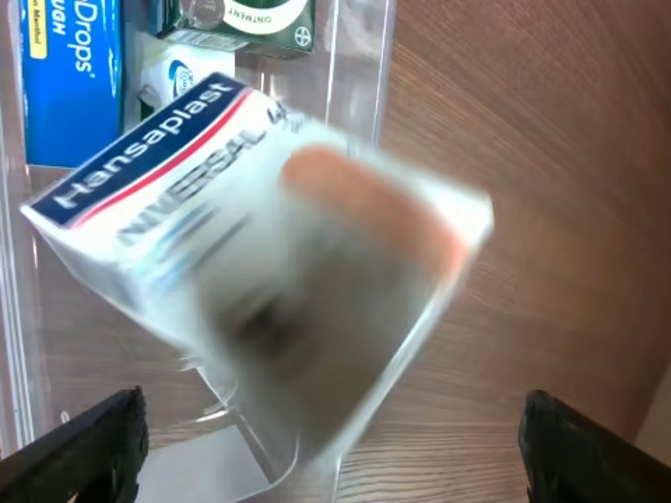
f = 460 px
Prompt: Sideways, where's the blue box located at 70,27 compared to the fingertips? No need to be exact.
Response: It comes to 8 cm to the left.

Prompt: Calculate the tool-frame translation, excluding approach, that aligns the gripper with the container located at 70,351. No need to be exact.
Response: To line the gripper up with the container located at 70,351 in its own frame, it should move 14 cm to the left and 8 cm down.

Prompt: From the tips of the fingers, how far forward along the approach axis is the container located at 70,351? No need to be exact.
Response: Roughly 12 cm.

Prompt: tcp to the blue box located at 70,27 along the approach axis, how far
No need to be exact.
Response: Close to 8 cm.

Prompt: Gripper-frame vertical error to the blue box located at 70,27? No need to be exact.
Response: 7 cm up relative to the gripper axis.

